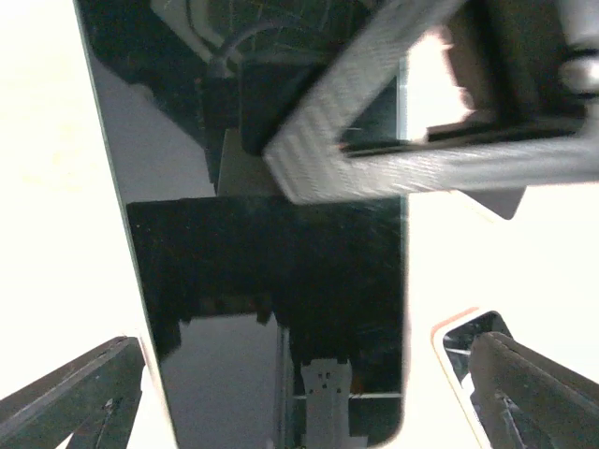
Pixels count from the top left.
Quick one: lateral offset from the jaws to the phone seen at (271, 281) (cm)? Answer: The lateral shift required before the jaws line up with the phone seen at (271, 281) is 0.9 cm left.
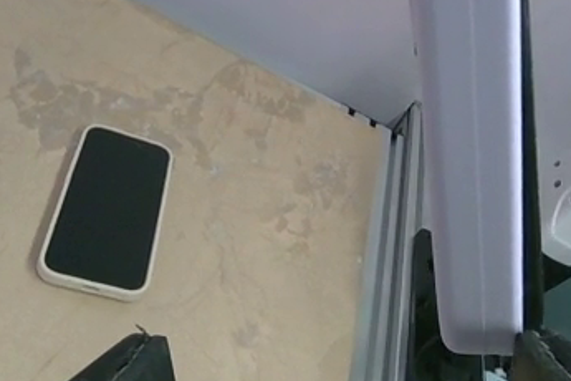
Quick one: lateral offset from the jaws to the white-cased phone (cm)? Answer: The lateral shift required before the jaws line up with the white-cased phone is 17.1 cm left.
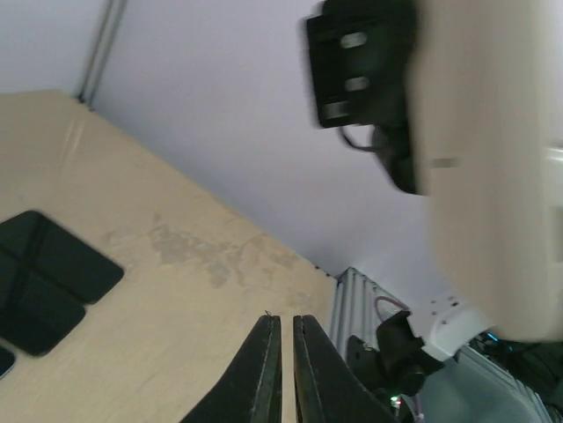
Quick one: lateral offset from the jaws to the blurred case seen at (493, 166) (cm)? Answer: The lateral shift required before the jaws line up with the blurred case seen at (493, 166) is 4.5 cm right.
